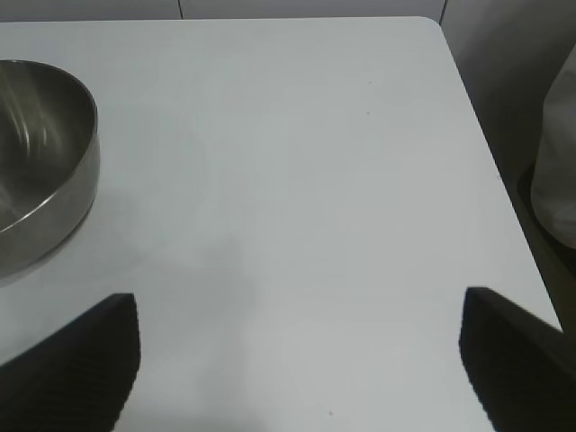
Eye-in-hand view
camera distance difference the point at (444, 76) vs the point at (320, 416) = 265 mm
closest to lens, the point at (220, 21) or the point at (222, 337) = the point at (222, 337)
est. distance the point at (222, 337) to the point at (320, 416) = 90 mm
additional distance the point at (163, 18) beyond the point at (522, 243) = 283 mm
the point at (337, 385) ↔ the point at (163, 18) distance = 590 mm
